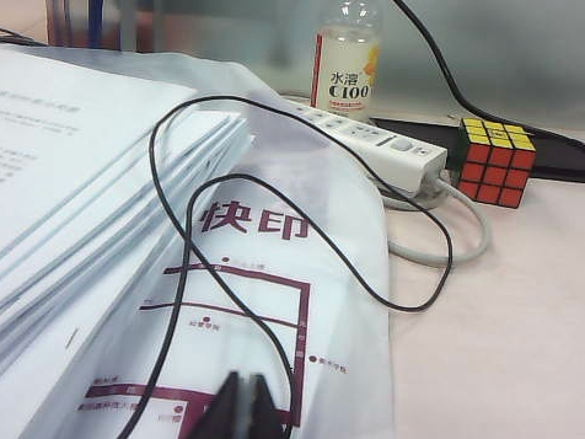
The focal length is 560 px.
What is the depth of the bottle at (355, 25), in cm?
56.0
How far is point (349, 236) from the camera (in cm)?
38.5
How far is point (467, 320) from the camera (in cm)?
36.3
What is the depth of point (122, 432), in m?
0.232
